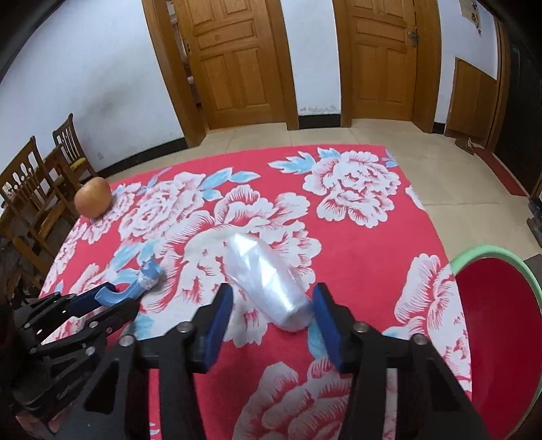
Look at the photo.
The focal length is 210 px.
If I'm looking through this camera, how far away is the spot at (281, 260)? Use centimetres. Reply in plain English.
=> 12.7 centimetres or so.
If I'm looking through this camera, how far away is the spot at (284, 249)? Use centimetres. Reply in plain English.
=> It's 16.5 centimetres away.
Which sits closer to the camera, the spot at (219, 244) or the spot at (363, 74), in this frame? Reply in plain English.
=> Should be the spot at (219, 244).
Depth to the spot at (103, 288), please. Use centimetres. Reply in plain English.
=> Close to 14.1 centimetres.
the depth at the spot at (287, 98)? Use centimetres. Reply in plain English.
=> Roughly 134.3 centimetres from the viewpoint.
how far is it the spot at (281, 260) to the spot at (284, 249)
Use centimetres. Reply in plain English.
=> About 3.9 centimetres, straight-line.
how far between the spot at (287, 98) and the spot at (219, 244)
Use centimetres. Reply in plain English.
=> approx 158.4 centimetres
